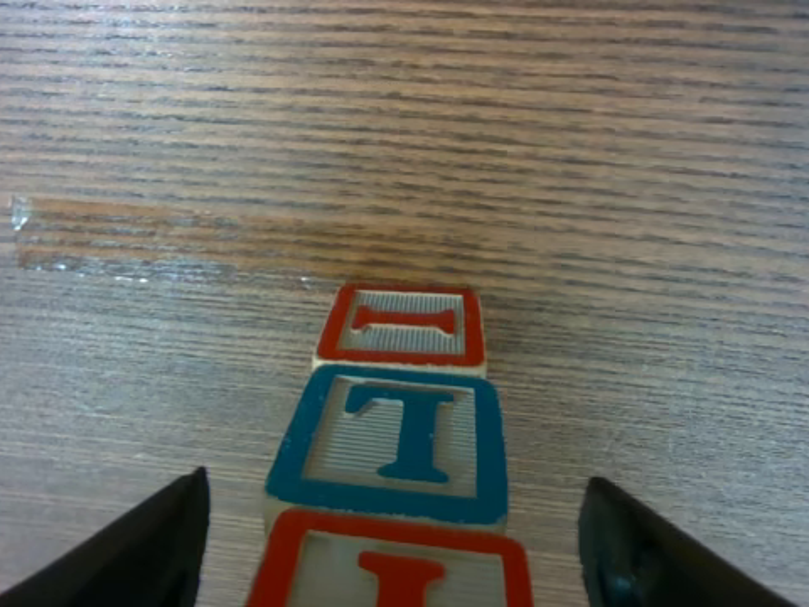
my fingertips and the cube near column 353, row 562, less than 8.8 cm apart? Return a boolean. true
